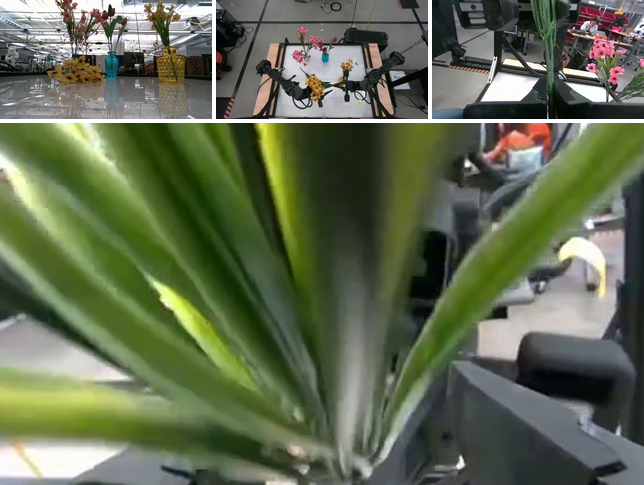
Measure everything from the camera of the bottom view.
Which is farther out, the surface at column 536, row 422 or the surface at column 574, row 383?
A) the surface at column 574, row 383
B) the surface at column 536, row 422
A
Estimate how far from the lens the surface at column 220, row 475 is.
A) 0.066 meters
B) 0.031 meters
A
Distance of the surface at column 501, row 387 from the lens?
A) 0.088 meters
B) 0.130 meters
A
